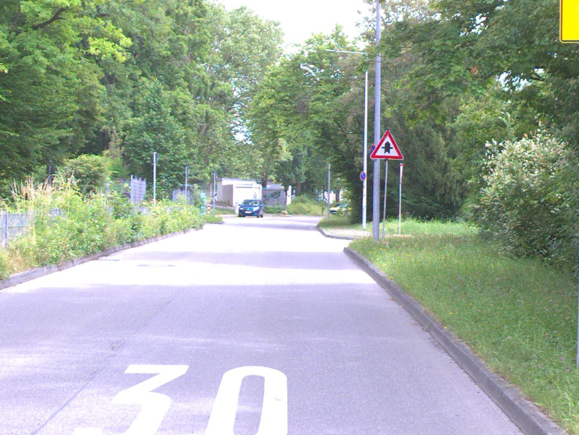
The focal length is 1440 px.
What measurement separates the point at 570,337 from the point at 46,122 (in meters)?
43.8

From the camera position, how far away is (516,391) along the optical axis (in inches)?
393

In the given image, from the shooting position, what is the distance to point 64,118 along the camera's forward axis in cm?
5369

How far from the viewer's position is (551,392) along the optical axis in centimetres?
931

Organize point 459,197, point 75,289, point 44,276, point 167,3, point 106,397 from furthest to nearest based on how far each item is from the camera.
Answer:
point 459,197
point 167,3
point 44,276
point 75,289
point 106,397

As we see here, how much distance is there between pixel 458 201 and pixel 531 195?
46.8 m

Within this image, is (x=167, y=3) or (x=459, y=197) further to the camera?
(x=459, y=197)

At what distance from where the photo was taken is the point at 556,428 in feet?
27.9

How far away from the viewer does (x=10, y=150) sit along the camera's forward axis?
202 ft

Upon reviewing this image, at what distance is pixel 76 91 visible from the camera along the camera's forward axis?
2191 inches

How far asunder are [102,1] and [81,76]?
509 centimetres

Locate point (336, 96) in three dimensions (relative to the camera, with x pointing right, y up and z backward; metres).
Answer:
(2.53, 6.46, -77.71)

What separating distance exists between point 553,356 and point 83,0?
1610 inches

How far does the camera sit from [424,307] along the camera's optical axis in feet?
56.8

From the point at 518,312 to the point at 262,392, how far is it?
3.96m

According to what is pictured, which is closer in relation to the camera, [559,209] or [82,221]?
[559,209]

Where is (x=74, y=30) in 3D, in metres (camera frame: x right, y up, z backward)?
(-7.88, 6.83, -53.18)

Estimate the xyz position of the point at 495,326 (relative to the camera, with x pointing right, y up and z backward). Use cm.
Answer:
(186, -98, -1304)

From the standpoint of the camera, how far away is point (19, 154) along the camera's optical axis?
174ft

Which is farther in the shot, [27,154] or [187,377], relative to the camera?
[27,154]

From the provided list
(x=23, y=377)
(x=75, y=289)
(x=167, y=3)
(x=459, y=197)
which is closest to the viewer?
(x=23, y=377)

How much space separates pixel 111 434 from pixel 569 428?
277 centimetres

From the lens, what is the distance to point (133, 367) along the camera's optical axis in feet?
40.1
